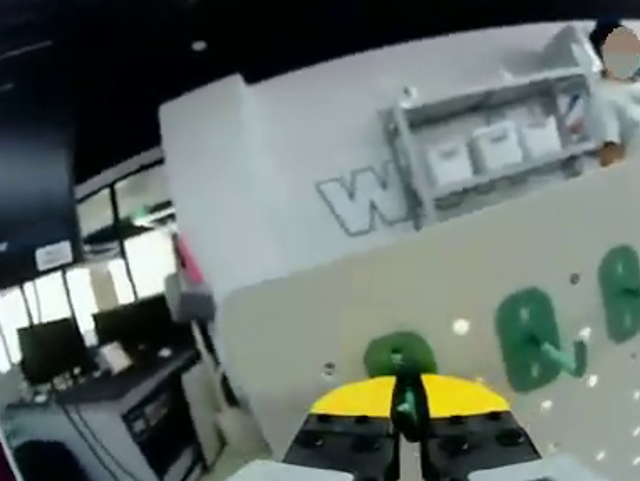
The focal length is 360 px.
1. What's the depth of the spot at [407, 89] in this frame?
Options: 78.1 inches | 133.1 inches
78.1 inches
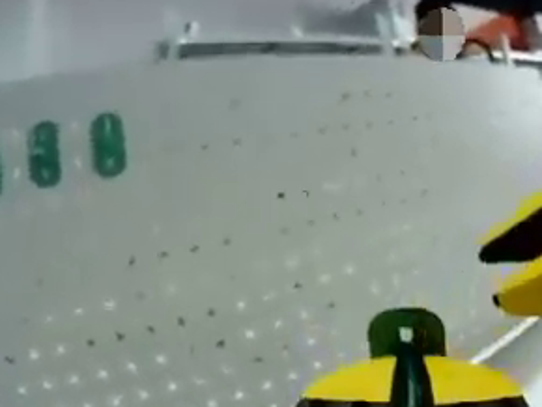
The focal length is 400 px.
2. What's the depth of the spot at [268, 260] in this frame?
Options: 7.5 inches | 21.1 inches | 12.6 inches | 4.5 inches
12.6 inches
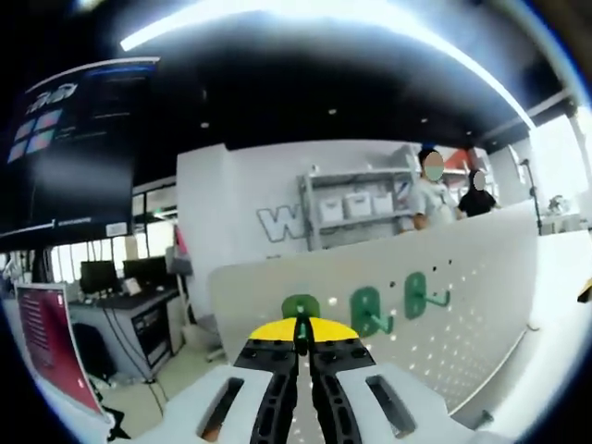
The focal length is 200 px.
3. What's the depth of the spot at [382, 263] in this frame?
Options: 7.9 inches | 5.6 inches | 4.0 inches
5.6 inches
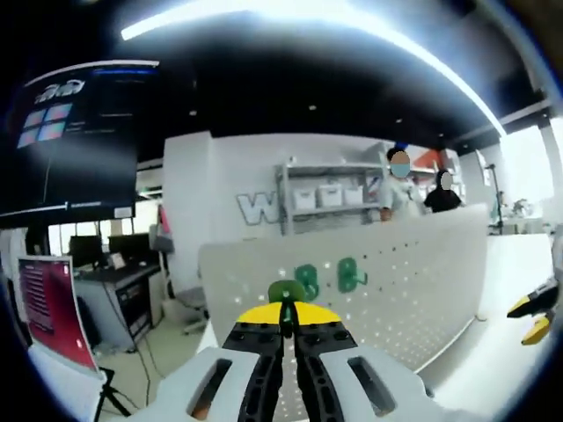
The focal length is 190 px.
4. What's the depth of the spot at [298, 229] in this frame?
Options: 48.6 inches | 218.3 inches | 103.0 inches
103.0 inches
